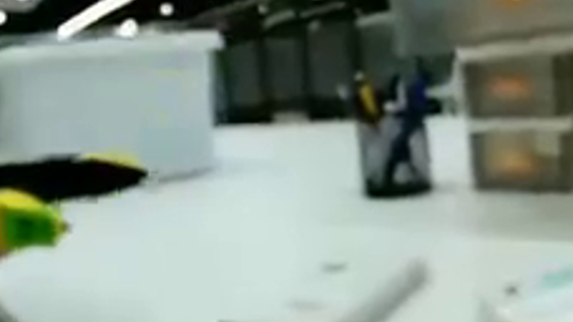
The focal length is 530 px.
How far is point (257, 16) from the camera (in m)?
5.871
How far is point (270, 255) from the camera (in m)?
0.423
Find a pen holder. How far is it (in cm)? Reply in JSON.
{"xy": [395, 162], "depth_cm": 55.9}
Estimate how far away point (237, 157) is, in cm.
106.3
